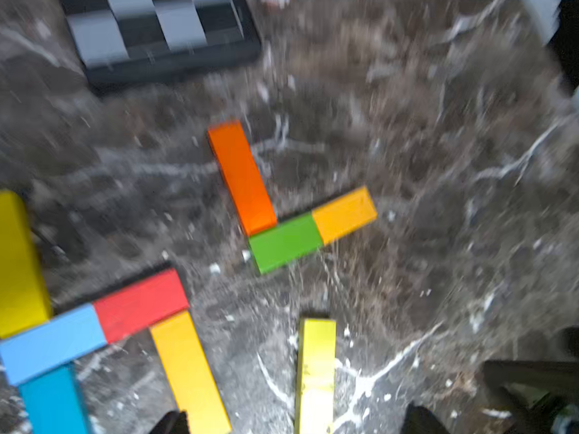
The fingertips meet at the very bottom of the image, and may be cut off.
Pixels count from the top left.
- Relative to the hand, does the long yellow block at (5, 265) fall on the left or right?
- left
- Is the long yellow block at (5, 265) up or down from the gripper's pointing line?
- down
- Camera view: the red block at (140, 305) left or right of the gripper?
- left
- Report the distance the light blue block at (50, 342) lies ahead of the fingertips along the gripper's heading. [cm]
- 11.1 cm
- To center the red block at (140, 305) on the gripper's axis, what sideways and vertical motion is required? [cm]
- left: 11.1 cm, down: 7.0 cm
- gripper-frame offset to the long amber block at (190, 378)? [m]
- left: 0.075 m, down: 0.117 m, forward: 0.115 m
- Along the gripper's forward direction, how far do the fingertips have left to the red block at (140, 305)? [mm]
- 136 mm
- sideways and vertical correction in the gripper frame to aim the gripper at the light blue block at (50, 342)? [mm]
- left: 163 mm, down: 79 mm
